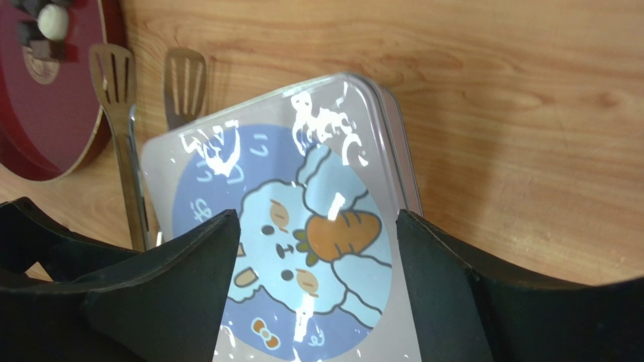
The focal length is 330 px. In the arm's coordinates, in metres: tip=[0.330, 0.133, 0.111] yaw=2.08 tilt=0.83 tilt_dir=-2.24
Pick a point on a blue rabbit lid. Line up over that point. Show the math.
Blue rabbit lid: at (287, 227)
Going straight down, the gripper lands at: (344, 201)
Error right in the image ≈ -0.038 m
Error up in the image ≈ -0.020 m
Image right, in the arm's axes = (cos(yaw), sin(yaw)) = (cos(2.08), sin(2.08)) = (-0.487, 0.873)
Image up, in the arm's axes = (-sin(yaw), cos(yaw)) = (-0.873, -0.487)
Move = error right × image right + error up × image up = -0.038 × (-0.487, 0.873) + (-0.020) × (-0.873, -0.487) = (0.036, -0.023) m
Goal = tip + move = (0.330, 0.133) + (0.036, -0.023) = (0.366, 0.110) m
Distance to move = √(0.036² + (-0.023)²) = 0.043 m
Lined up before the move (within 0.02 m)? 0.043 ≥ 0.02, so no
